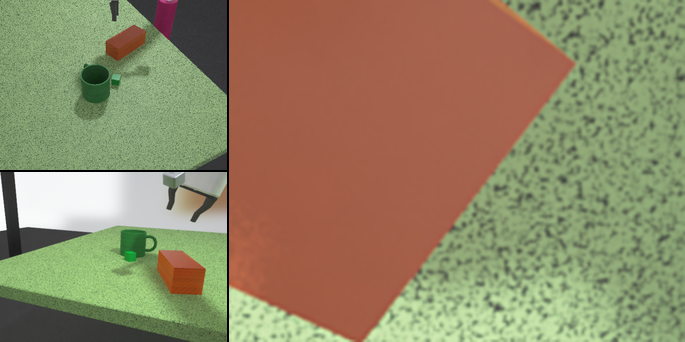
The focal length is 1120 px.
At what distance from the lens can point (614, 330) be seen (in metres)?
0.289

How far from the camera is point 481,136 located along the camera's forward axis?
0.598ft

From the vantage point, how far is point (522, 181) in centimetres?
25.7

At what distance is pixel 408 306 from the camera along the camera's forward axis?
0.261m
